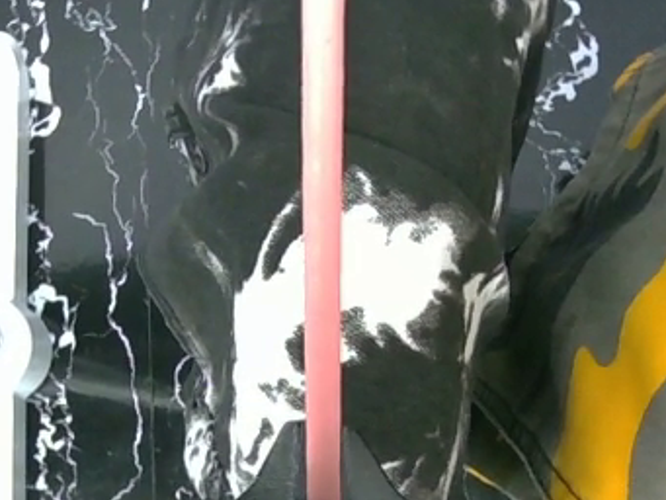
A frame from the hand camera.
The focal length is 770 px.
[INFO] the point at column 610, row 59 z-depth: 0.454 m
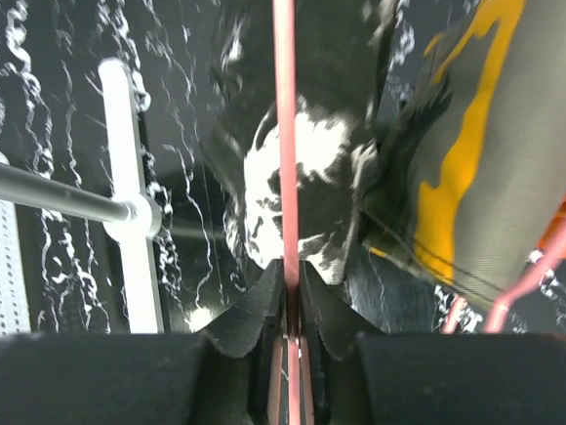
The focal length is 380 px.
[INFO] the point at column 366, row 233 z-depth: 0.410 m
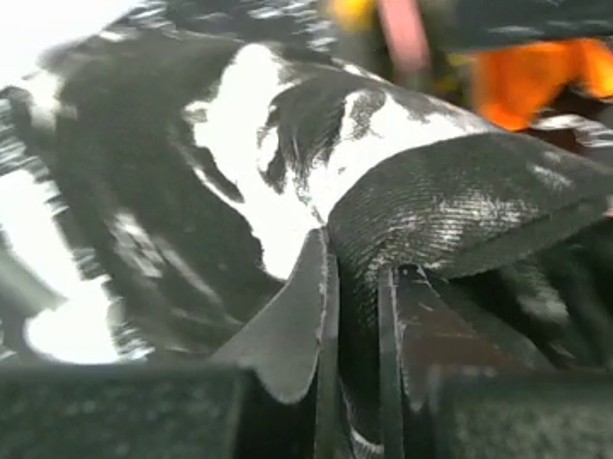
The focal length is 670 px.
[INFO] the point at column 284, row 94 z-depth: 0.163 m
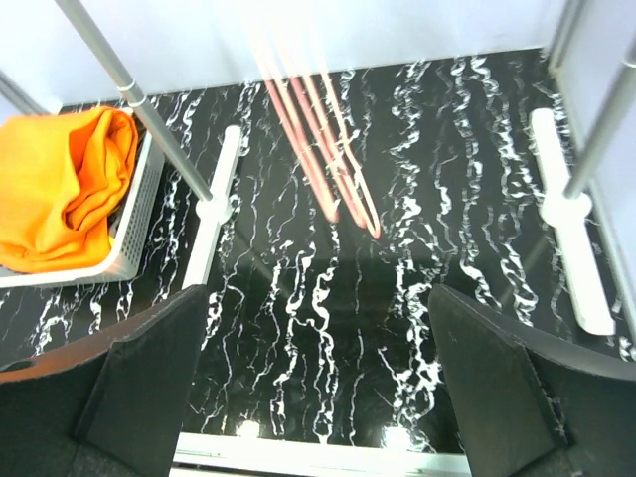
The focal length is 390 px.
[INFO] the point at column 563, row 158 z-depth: 0.594 m
